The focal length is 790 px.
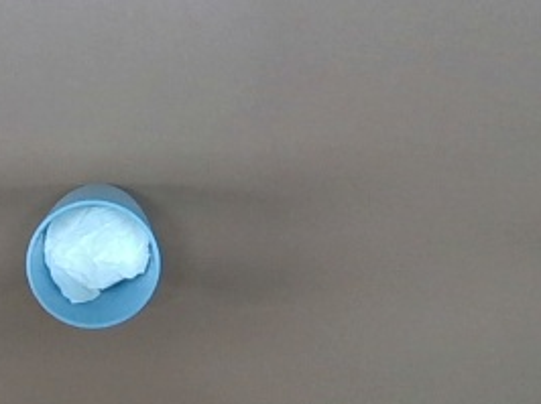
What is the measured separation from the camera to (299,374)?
0.61m

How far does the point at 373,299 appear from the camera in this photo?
0.61 meters

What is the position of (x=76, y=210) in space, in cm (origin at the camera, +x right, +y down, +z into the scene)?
(-12.2, 0.5, 48.6)

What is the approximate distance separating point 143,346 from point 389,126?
0.24 metres

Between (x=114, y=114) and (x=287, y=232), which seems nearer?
(x=114, y=114)

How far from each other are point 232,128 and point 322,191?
8.0 centimetres

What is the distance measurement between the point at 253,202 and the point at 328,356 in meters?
0.13

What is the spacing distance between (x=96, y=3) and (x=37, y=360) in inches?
10.45

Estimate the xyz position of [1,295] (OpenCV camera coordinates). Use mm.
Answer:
(-196, 69, 558)

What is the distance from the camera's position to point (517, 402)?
650 millimetres

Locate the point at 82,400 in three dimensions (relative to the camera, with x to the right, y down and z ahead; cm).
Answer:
(-14.1, 14.9, 58.8)

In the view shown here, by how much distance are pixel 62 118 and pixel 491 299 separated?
0.34m

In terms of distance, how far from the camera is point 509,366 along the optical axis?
2.103 feet

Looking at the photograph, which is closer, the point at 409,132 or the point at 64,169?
the point at 64,169

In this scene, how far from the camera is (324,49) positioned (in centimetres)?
55.9

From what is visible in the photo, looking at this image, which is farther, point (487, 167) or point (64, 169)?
point (487, 167)

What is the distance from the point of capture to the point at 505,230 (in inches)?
24.20

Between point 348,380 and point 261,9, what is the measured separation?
0.931ft

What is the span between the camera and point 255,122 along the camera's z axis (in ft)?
1.84

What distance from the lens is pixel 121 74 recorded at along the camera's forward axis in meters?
0.54

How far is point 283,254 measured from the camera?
1.932 feet
